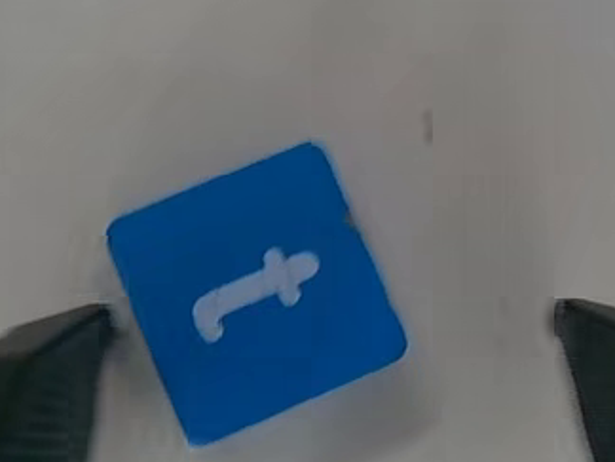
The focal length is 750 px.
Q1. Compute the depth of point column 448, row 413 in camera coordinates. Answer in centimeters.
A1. That's 11.1cm.

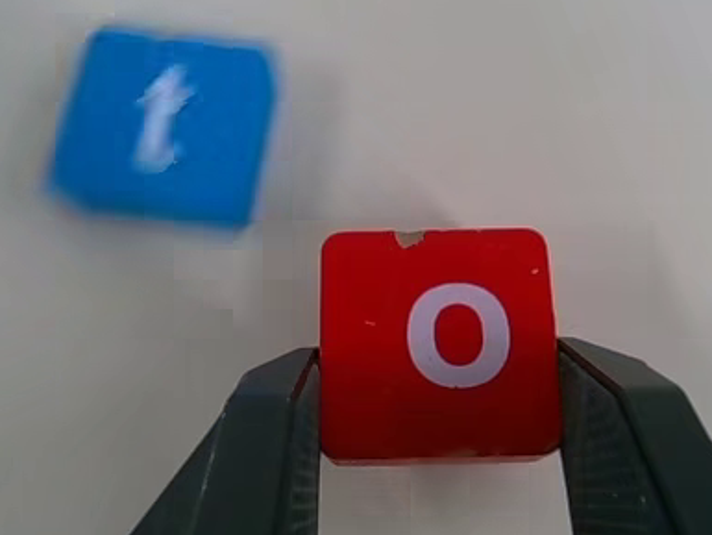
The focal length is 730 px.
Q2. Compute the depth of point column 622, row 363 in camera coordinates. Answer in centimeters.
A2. That's 8.4cm.

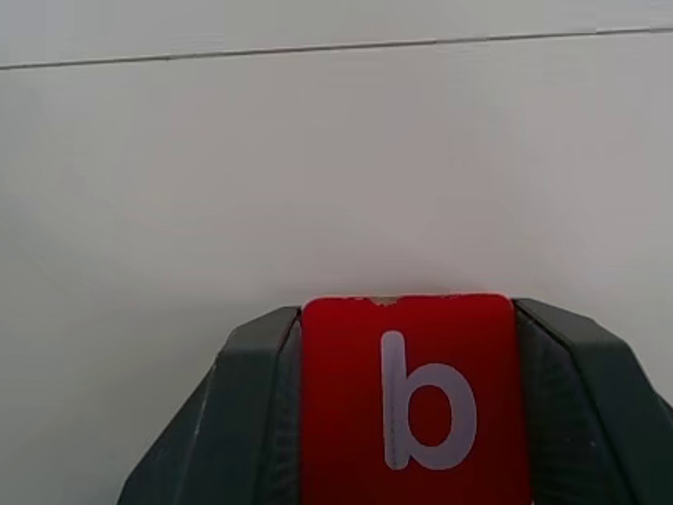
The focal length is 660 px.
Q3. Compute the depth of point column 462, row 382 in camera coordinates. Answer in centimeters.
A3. That's 9.0cm.

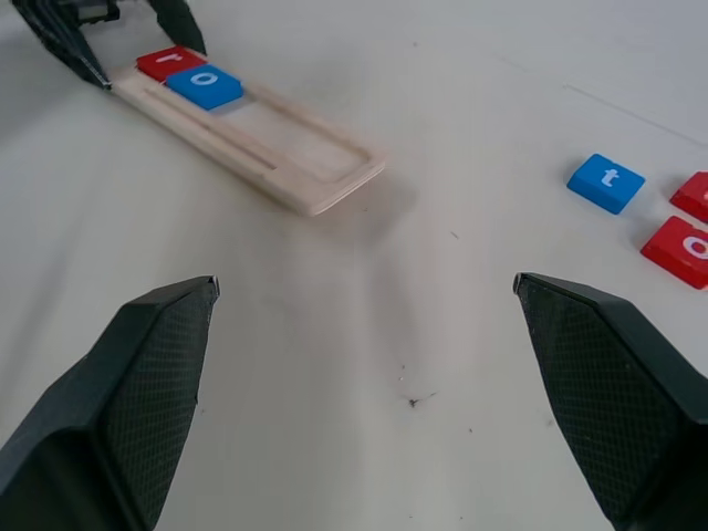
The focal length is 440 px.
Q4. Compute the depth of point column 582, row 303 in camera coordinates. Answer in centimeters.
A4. That's 7.7cm.

